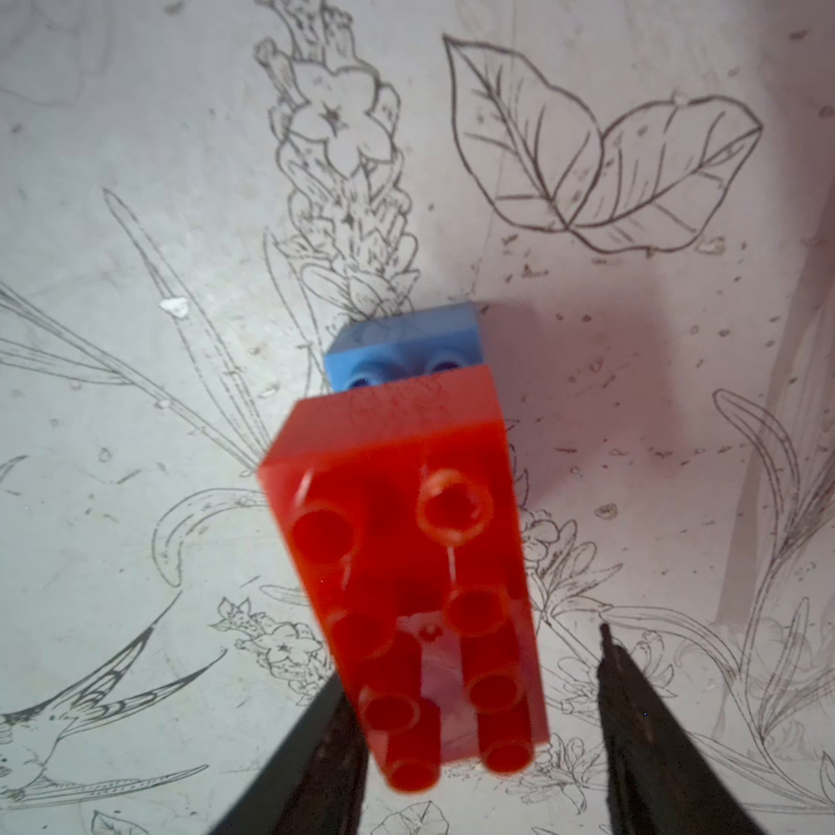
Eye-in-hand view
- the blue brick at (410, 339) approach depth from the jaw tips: 2.8 cm
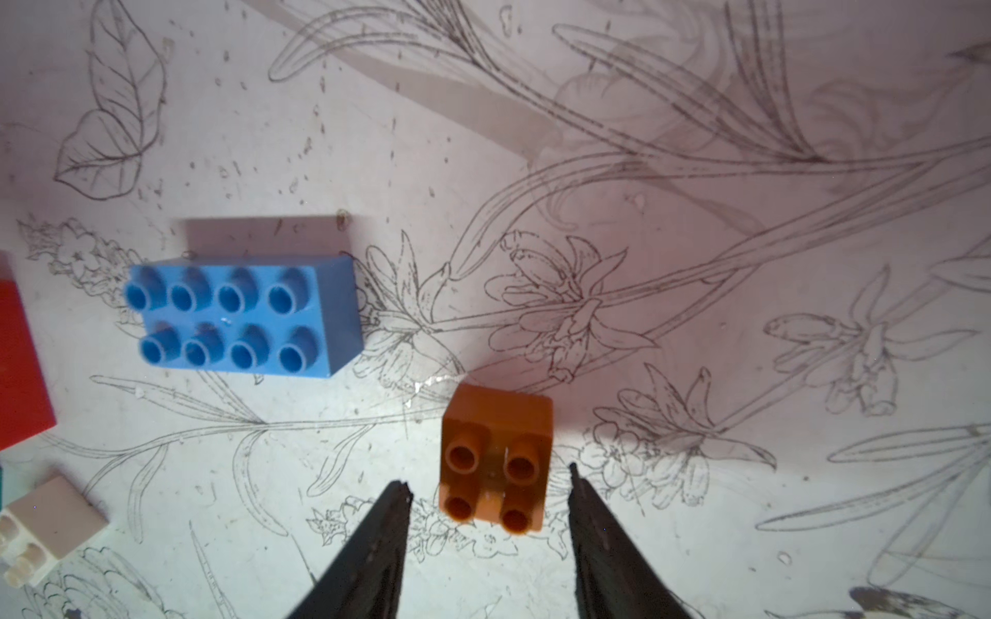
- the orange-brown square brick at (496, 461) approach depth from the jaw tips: 0.7 cm
